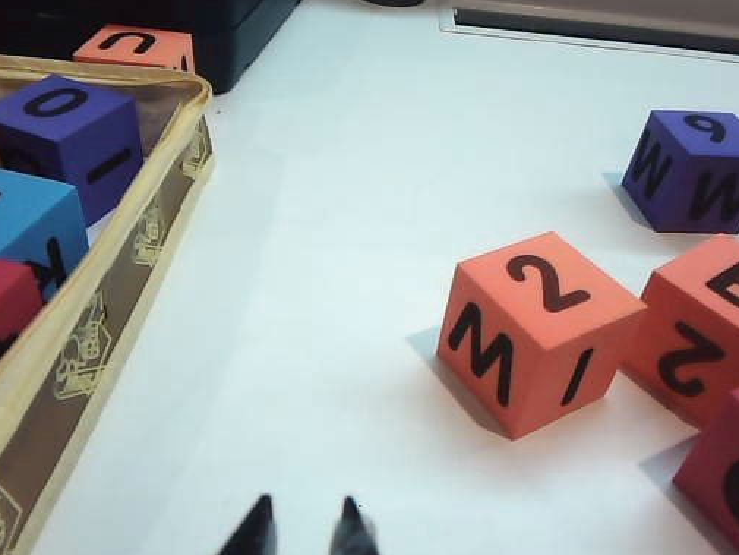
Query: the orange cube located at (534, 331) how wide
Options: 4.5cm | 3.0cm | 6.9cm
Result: 6.9cm
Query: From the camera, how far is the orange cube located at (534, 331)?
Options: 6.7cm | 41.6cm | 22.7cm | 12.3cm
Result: 22.7cm
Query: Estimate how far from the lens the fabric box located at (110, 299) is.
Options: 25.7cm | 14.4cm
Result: 25.7cm
